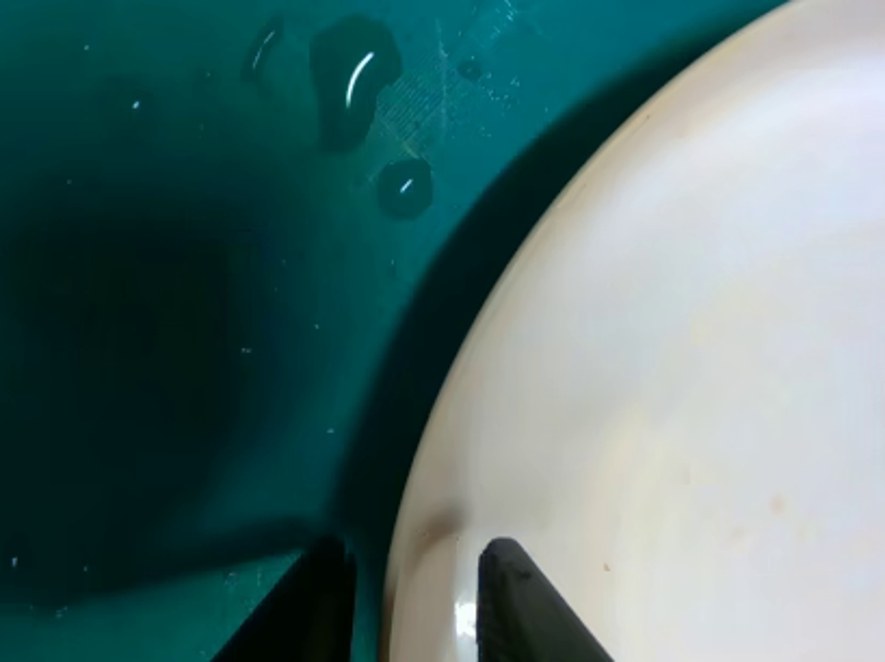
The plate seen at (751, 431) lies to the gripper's right.
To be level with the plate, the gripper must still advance 2.1 cm.
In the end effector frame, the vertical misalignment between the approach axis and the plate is 0.8 cm up.
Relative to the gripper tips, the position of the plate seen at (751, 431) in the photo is higher.
